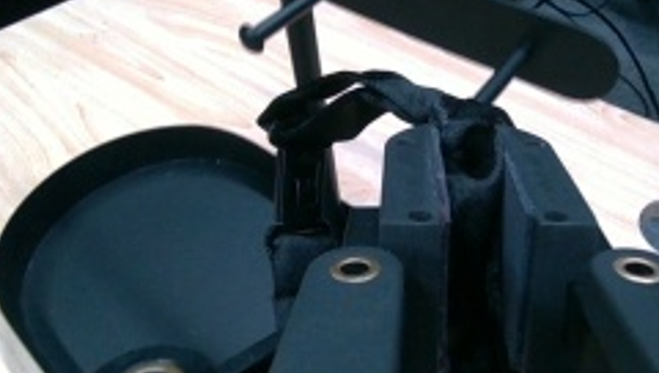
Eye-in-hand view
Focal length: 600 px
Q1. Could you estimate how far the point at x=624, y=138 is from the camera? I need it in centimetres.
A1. Its depth is about 37.9 centimetres.

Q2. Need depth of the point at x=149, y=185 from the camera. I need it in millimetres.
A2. Roughly 393 millimetres.

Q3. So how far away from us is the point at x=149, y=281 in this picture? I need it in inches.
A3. Its depth is about 13.5 inches.

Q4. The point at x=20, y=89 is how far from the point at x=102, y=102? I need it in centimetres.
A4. Approximately 7.3 centimetres.

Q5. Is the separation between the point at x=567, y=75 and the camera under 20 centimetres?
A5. Yes

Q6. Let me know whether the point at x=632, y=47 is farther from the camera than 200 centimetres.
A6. No

